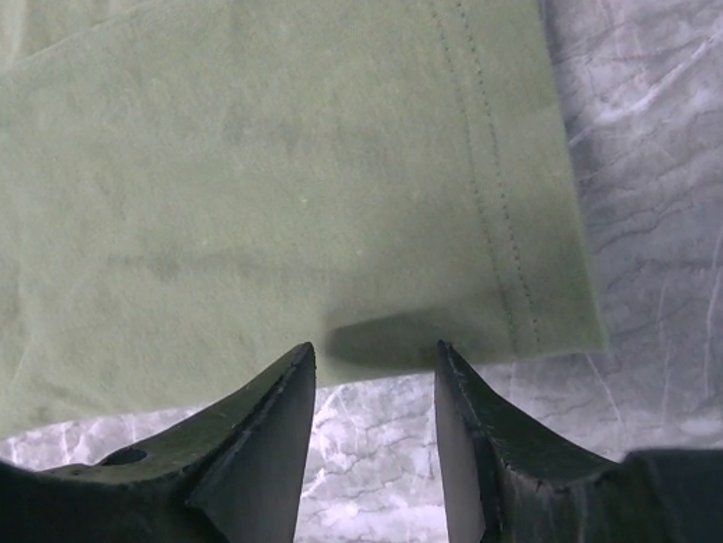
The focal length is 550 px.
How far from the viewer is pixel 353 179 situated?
6.07 inches

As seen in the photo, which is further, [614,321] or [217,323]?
[217,323]

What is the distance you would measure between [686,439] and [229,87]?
161 millimetres

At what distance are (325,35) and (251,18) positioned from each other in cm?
2.2

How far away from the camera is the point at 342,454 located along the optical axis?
184 mm

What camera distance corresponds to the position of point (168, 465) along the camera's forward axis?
0.071 meters

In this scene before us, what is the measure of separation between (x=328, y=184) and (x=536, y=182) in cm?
5.7

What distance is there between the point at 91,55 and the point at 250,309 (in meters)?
0.090

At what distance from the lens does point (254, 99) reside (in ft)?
0.517

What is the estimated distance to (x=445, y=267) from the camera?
15.2 centimetres

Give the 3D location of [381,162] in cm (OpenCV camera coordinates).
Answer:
(0.6, -2.9, 15.0)

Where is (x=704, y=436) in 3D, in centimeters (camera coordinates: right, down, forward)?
(9.4, 4.5, 14.3)

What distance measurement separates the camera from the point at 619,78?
12.6cm

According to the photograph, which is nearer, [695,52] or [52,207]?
[695,52]

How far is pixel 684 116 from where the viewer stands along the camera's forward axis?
0.124 m

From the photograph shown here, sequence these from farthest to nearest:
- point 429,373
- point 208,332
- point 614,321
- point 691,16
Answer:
point 208,332 → point 429,373 → point 614,321 → point 691,16

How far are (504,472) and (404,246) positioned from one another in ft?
0.308

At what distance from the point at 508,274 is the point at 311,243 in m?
0.057

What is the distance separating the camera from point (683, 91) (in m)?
0.123

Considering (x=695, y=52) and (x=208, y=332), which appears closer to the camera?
(x=695, y=52)

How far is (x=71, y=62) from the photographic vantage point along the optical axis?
174 mm

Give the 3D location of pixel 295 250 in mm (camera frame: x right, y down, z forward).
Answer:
(-20, -6, 166)

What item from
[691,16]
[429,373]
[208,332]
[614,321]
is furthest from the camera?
[208,332]
